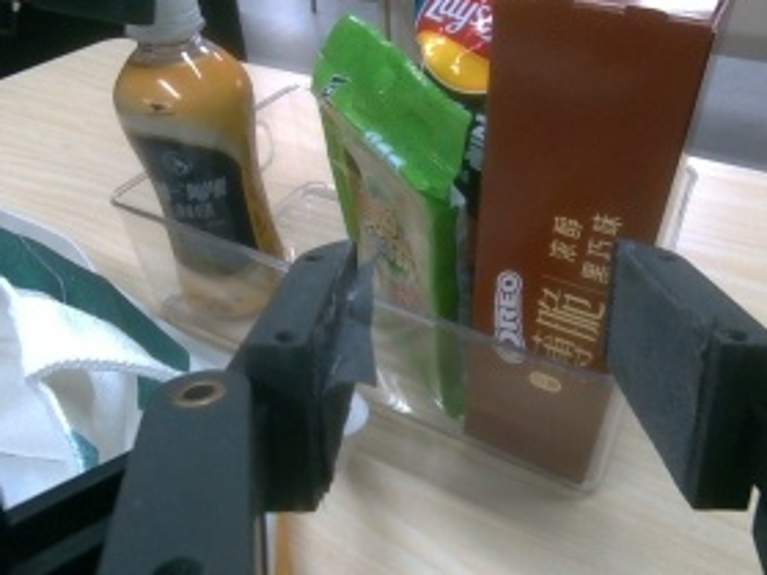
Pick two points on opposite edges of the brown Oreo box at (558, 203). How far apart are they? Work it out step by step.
Physical size ≈ 5.2 cm
Edges: (484, 182), (658, 233)
Size in the image = √((658 − 484)² + (233 − 182)²) = 181 px
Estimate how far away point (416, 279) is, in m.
0.227
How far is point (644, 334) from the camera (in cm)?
8.7
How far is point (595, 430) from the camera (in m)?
0.219
